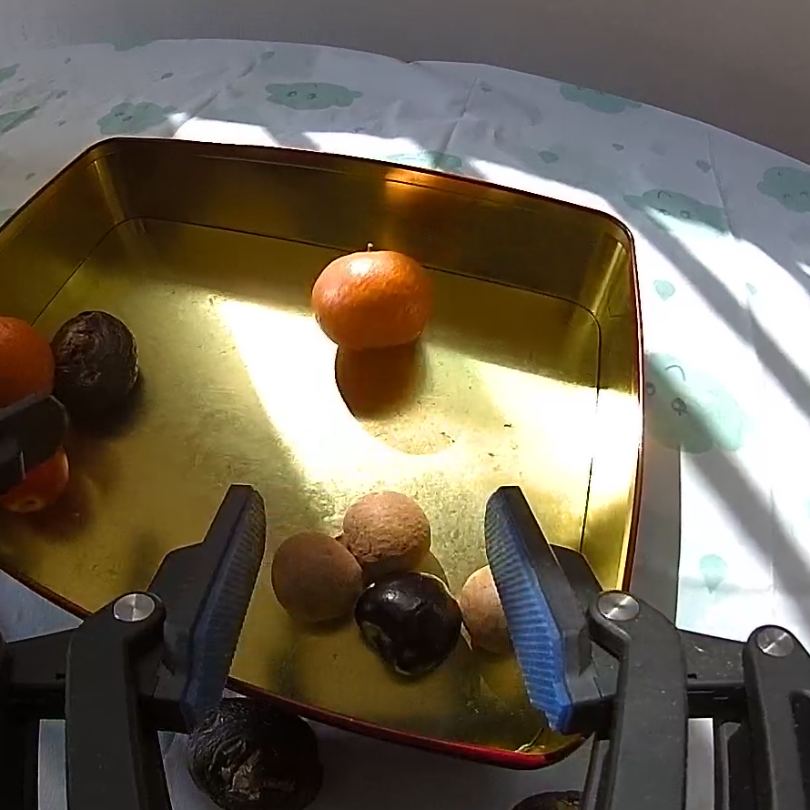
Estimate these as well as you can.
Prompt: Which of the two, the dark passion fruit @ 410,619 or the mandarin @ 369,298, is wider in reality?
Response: mandarin

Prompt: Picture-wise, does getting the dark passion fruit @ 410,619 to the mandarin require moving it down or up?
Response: up

